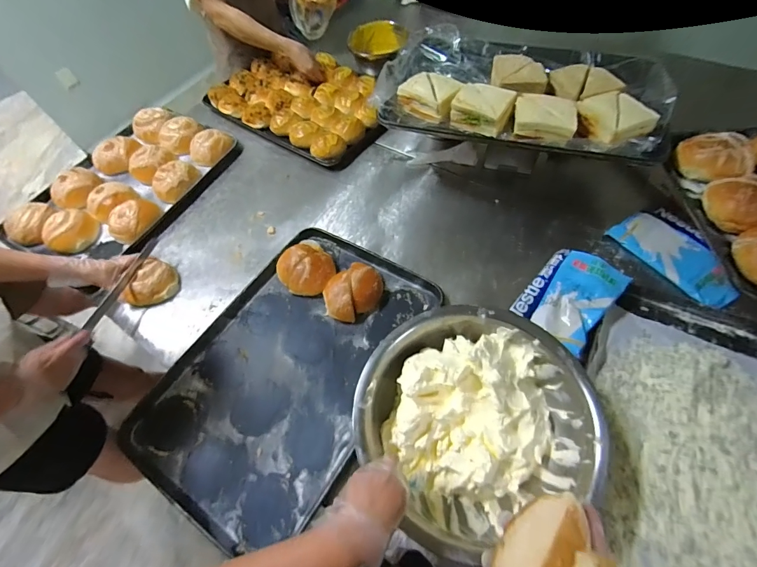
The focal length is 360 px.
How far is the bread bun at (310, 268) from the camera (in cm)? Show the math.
Edge pixels: (283, 252), (323, 289)
Physical span ≈ 12.8 cm
Span in the image = √((323 − 283)² + (289 − 252)²) = 54 px
Distance from the camera = focal length × physical span / span in the image = 360 × 12.8 / 54 = 85.3 cm
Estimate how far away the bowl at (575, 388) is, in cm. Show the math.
Edge pixels: (384, 338), (489, 546)
Physical span ≈ 39.5 cm
Span in the image = √((489 − 384)² + (546 − 338)²) = 233 px
Distance from the camera = focal length × physical span / span in the image = 360 × 39.5 / 233 = 61.0 cm
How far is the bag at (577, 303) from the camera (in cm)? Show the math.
Edge pixels: (596, 255), (545, 331)
Physical span ≈ 18.2 cm
Span in the image = √((596 − 545)² + (331 − 255)²) = 92 px
Distance from the camera = focal length × physical span / span in the image = 360 × 18.2 / 92 = 71.2 cm
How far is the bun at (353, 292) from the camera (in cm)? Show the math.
Edge pixels: (326, 312), (381, 275)
Physical span ≈ 14.4 cm
Span in the image = √((381 − 326)² + (312 − 275)²) = 66 px
Distance from the camera = focal length × physical span / span in the image = 360 × 14.4 / 66 = 78.5 cm
